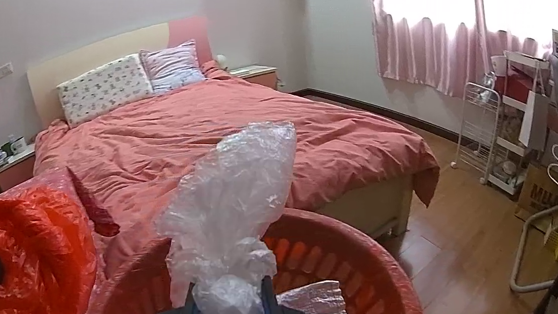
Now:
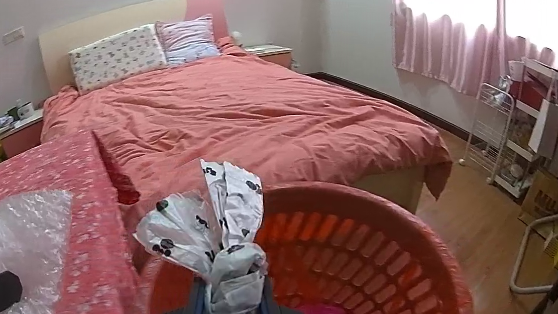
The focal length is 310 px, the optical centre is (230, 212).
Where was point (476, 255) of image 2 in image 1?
[473, 258]
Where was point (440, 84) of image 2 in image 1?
[426, 88]
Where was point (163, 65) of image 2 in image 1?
[150, 93]
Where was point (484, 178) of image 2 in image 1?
[478, 179]
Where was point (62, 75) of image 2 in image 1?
[51, 109]
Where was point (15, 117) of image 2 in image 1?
[8, 153]
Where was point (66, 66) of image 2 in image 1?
[55, 100]
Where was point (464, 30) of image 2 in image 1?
[445, 30]
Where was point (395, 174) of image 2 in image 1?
[381, 186]
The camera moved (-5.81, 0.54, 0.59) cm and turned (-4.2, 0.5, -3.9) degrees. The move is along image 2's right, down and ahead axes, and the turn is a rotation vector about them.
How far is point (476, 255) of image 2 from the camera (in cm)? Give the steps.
Match in image 1: (473, 258)
Lens distortion: too large to triangulate
Depth ≈ 101.9 cm
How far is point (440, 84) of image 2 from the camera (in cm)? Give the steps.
Match in image 1: (426, 88)
Lens distortion: too large to triangulate
Depth ≈ 177.7 cm
